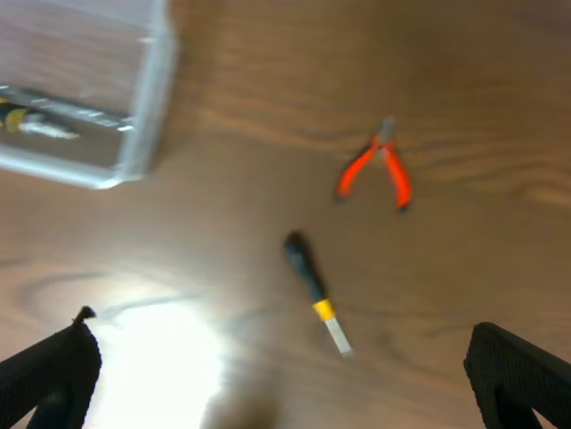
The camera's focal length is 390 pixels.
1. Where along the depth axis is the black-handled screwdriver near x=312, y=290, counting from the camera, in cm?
42.5 cm
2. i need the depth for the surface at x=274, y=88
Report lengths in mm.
428 mm
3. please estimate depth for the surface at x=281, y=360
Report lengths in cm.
43.6 cm
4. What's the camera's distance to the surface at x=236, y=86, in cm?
42.7 cm
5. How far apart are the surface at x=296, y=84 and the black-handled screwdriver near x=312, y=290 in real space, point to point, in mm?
228 mm
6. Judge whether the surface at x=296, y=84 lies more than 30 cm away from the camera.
yep
